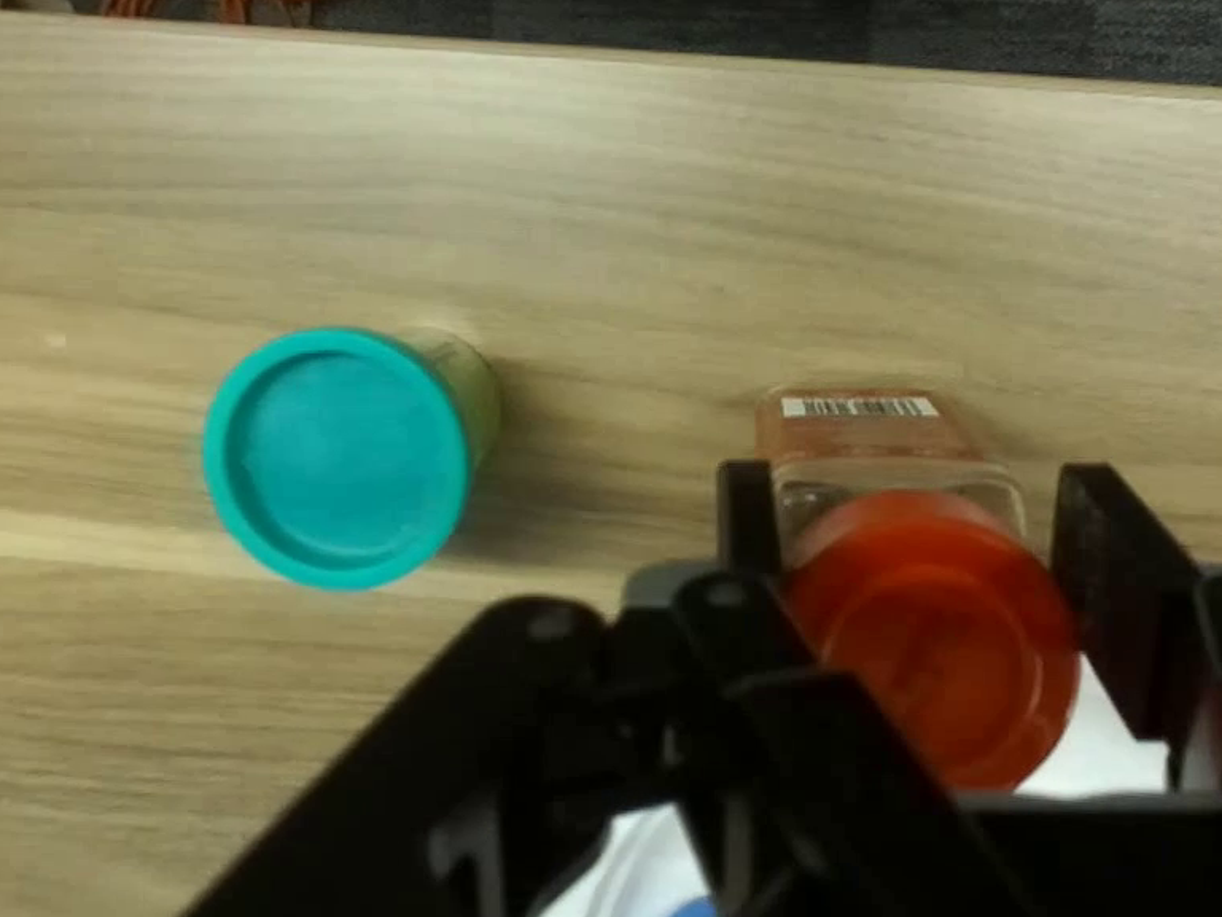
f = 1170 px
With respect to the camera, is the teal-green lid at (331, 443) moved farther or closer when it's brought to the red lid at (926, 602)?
closer
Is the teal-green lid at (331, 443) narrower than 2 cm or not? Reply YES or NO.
NO
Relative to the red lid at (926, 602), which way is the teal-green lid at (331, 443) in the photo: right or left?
left
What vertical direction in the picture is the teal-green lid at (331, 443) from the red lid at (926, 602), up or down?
up
